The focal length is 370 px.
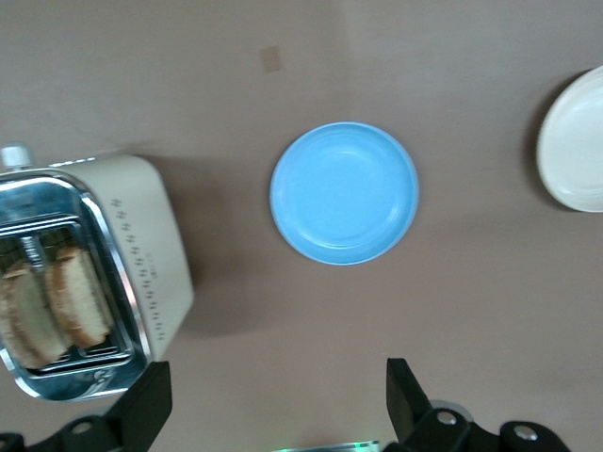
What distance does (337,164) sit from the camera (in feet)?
1.646

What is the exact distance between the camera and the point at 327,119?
493mm

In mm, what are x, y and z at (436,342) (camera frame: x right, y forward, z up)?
(217, 595, -184)

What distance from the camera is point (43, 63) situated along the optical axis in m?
0.465

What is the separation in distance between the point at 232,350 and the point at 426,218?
0.369 metres

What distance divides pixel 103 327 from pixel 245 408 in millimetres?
350

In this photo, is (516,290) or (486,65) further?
(516,290)

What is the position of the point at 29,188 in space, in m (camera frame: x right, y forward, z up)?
(-0.251, 0.330, 0.038)

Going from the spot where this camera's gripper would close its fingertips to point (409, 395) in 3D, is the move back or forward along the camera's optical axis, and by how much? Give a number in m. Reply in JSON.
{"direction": "back", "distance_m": 0.045}

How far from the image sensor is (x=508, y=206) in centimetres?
53.3

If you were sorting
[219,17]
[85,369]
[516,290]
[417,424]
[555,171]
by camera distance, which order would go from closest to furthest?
[417,424], [85,369], [219,17], [555,171], [516,290]

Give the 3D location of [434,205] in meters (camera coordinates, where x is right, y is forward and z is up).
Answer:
(0.190, 0.530, 0.035)

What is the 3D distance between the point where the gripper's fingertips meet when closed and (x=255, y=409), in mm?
529

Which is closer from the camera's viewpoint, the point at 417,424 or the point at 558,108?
the point at 417,424

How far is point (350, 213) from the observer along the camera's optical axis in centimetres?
52.2

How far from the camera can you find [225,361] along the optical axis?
0.598 meters

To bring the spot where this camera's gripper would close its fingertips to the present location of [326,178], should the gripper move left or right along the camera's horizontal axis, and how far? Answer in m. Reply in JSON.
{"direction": "right", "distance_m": 0.041}

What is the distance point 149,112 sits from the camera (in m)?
0.485

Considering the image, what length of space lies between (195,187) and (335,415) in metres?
0.453

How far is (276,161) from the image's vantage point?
0.508 metres

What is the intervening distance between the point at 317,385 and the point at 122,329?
0.356 meters

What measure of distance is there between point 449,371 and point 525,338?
0.134 m

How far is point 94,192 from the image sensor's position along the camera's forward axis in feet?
1.133

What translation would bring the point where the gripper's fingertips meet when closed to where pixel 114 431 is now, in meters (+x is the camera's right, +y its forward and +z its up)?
(-0.047, -0.056, 0.002)

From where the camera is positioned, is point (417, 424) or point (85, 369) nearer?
point (417, 424)

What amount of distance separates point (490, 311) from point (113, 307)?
0.538 metres

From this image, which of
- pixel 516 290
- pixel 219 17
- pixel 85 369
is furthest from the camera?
pixel 516 290
